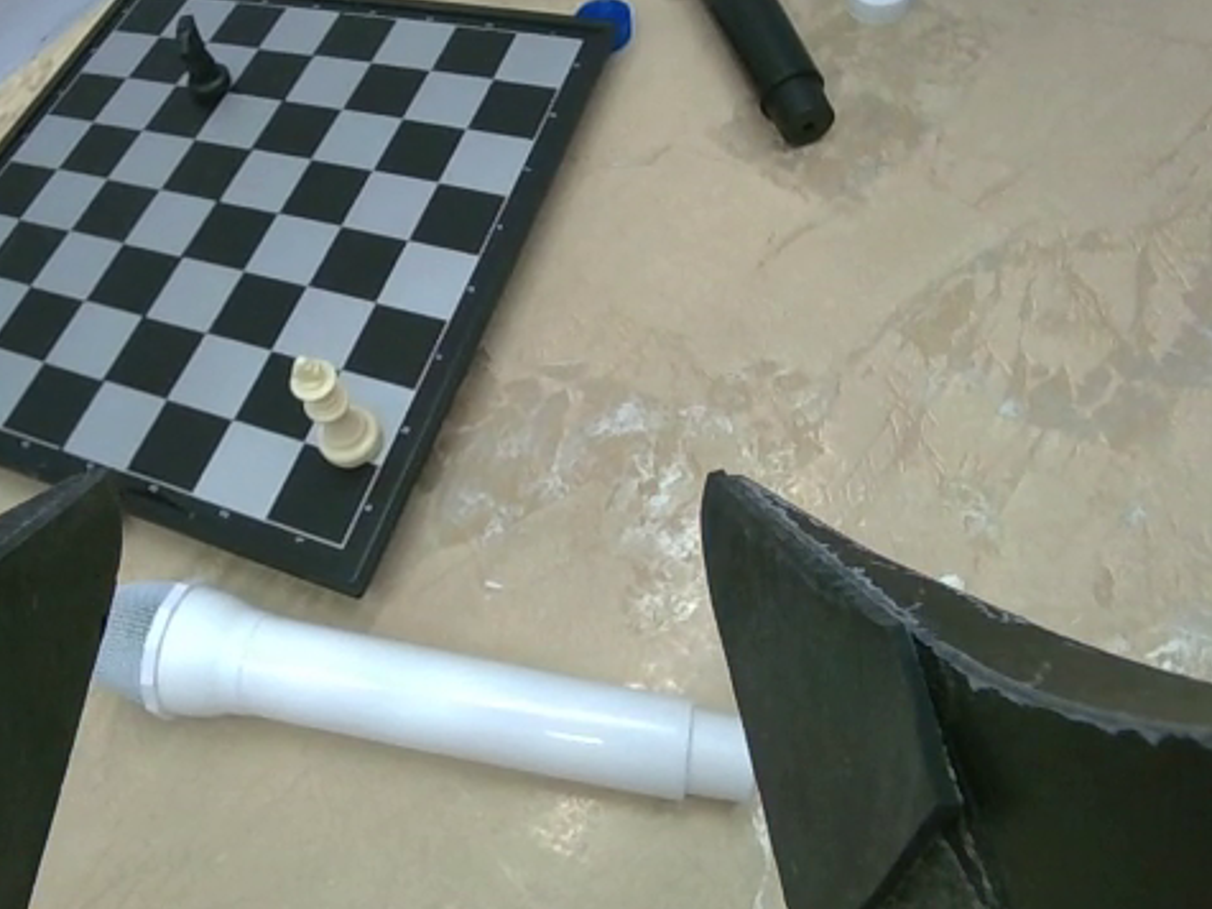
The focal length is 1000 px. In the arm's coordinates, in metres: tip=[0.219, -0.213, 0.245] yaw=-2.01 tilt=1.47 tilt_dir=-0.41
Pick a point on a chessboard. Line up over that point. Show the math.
Chessboard: pixel (116, 300)
Where the gripper would land: (582, 787)
Gap right in the image ≈ -0.204 m
Gap up in the image ≈ 0.221 m
Image right, in the arm's axes = (cos(yaw), sin(yaw)) = (cos(-2.01), sin(-2.01)) = (-0.425, -0.905)
Image up, in the arm's axes = (-sin(yaw), cos(yaw)) = (0.905, -0.425)
Move = gap right * image right + gap up * image up = -0.204 * (-0.425, -0.905) + 0.221 * (0.905, -0.425) = (0.287, 0.091) m
New position = tip + move = (0.219, -0.213) + (0.287, 0.091) = (0.506, -0.122) m
Distance to move = sqrt(0.287^2 + 0.091^2) = 0.301 m
Lined up to begin with (within 0.02 m)? 0.301 >= 0.02, so no
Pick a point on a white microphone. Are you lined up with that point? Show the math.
White microphone: pixel (195, 652)
Where the gripper would land: (582, 787)
Gap right in the image ≈ -0.127 m
Gap up in the image ≈ 0.043 m
Image right, in the arm's axes = (cos(yaw), sin(yaw)) = (cos(-2.01), sin(-2.01)) = (-0.425, -0.905)
Image up, in the arm's axes = (-sin(yaw), cos(yaw)) = (0.905, -0.425)
Move = gap right * image right + gap up * image up = -0.127 * (-0.425, -0.905) + 0.043 * (0.905, -0.425) = (0.093, 0.097) m
New position = tip + move = (0.219, -0.213) + (0.093, 0.097) = (0.312, -0.116) m
Distance to move = sqrt(0.093^2 + 0.097^2) = 0.134 m
Lined up (within 0.02 m)? 0.134 >= 0.02, so no
